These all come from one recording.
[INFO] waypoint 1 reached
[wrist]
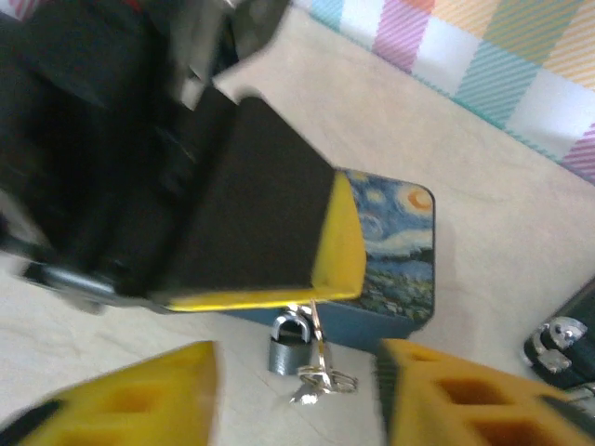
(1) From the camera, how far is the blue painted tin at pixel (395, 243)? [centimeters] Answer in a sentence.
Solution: That's 27.2 centimetres.
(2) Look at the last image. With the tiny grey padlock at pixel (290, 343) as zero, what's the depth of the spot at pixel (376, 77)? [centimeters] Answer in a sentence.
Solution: The spot at pixel (376, 77) is farther by 30.1 centimetres.
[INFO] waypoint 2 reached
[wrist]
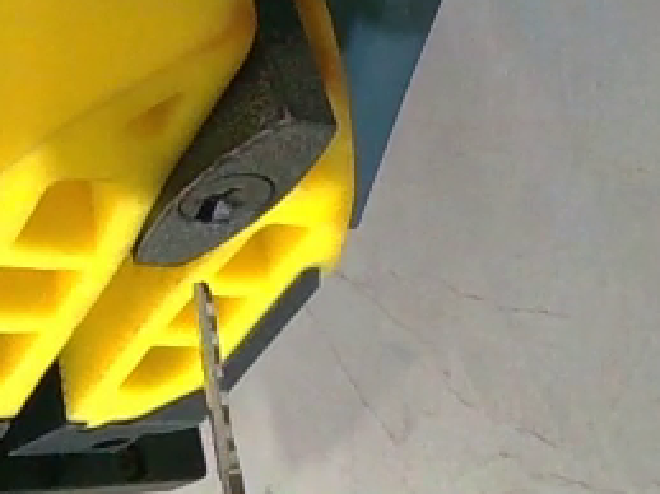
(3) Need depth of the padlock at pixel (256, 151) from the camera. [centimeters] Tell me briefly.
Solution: Around 10.6 centimetres.
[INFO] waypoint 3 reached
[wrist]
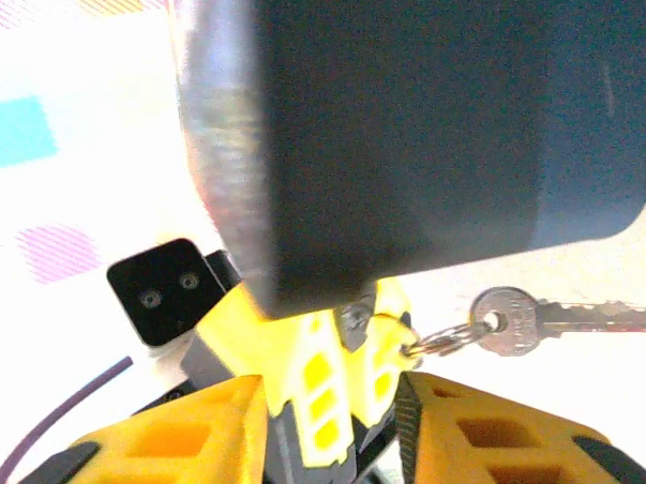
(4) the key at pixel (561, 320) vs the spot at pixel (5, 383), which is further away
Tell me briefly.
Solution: The spot at pixel (5, 383), I'd say.
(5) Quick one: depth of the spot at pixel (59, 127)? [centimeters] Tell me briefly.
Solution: Approximately 60.2 centimetres.
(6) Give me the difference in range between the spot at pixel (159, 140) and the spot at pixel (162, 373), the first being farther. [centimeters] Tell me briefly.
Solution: Estimated 47.4 centimetres.
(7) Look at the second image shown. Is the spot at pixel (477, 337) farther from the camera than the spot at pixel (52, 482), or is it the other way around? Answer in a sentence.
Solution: That would be the spot at pixel (477, 337).
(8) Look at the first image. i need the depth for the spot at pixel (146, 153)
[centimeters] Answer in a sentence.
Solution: Its depth is about 8.9 centimetres.
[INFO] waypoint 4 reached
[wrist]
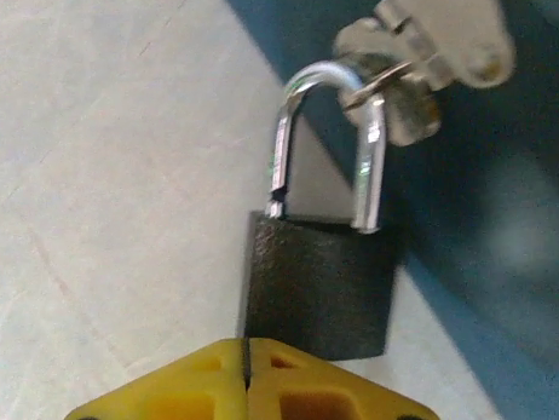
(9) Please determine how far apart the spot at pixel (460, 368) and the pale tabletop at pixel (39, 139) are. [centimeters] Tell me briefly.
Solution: Best guess: 11.5 centimetres.
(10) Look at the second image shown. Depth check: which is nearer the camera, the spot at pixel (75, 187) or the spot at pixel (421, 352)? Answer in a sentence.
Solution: The spot at pixel (75, 187) is closer to the camera.
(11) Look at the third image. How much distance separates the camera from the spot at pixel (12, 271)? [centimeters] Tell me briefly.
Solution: Estimated at 59.8 centimetres.
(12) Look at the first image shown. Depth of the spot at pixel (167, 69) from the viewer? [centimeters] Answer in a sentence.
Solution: It's roughly 7.9 centimetres from the lens.
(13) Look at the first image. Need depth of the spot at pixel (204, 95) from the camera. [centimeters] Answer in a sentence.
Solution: It's 9.8 centimetres away.
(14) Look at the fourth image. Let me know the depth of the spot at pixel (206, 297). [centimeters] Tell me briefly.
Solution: About 11.0 centimetres.
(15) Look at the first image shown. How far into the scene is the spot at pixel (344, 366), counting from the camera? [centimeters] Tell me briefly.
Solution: Roughly 28.8 centimetres from the viewpoint.
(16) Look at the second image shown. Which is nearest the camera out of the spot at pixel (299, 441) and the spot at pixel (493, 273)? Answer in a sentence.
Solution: It's the spot at pixel (493, 273).
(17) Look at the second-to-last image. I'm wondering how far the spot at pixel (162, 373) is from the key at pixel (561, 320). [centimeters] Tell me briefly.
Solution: Somewhere around 15.0 centimetres.
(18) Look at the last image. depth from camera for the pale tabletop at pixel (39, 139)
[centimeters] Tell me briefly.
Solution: Roughly 11.0 centimetres.
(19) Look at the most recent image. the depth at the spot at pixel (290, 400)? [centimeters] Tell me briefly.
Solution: About 7.3 centimetres from the camera.
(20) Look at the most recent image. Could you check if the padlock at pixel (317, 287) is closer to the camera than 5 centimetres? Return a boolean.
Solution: False
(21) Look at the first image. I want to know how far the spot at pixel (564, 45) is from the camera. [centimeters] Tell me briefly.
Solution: Close to 42.8 centimetres.
